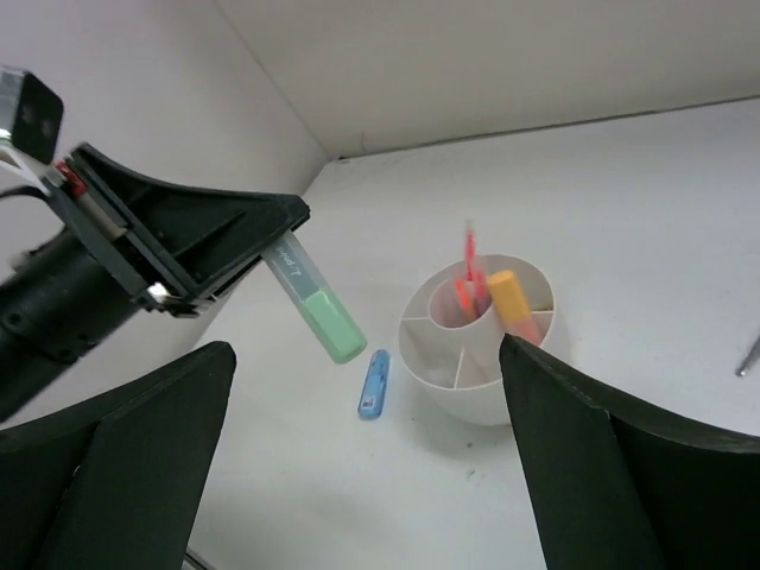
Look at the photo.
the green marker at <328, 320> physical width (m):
0.02
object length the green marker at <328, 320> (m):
0.08
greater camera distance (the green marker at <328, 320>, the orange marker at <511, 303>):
orange marker
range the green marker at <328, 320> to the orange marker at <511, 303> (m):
0.16
